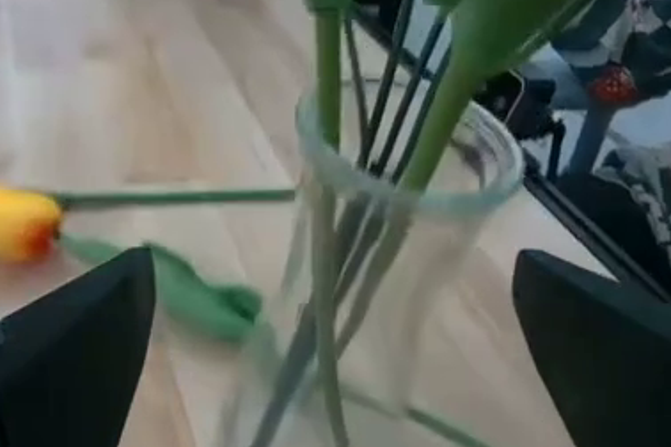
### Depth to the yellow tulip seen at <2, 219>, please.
236 millimetres

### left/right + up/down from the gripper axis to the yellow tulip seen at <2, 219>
127 millimetres to the left; 42 millimetres down

